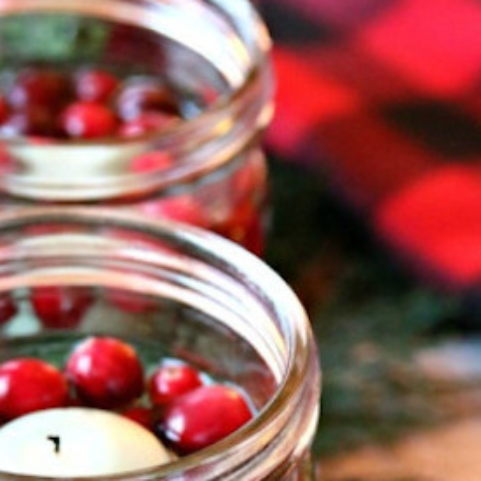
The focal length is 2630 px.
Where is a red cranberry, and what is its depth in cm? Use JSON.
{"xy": [203, 417], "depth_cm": 46.3}
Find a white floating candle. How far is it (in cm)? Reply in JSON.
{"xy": [70, 445], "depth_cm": 45.1}
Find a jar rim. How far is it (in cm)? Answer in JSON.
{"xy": [189, 466], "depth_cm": 42.2}
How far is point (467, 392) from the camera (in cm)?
62.3
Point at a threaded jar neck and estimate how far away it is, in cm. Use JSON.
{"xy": [70, 258], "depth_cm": 49.6}
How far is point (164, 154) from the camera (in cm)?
52.3
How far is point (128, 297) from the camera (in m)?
0.502
